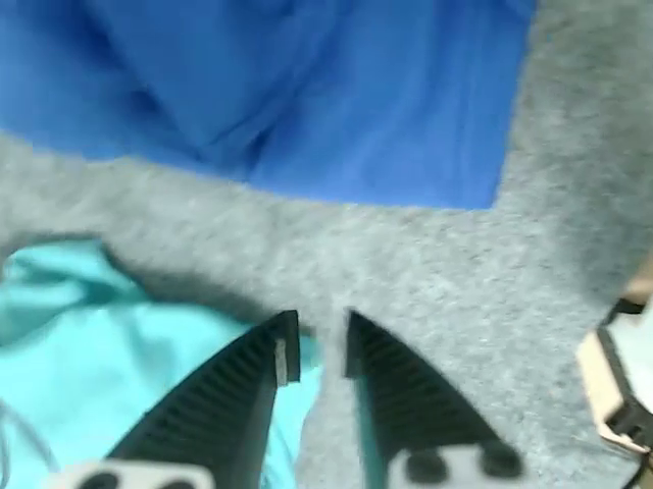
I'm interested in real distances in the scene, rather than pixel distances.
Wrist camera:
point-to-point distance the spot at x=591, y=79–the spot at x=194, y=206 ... 16.0cm
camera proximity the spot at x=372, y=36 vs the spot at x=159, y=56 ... the spot at x=159, y=56
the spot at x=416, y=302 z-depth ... 20.7cm
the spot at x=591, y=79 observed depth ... 17.3cm
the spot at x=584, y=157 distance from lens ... 18.4cm
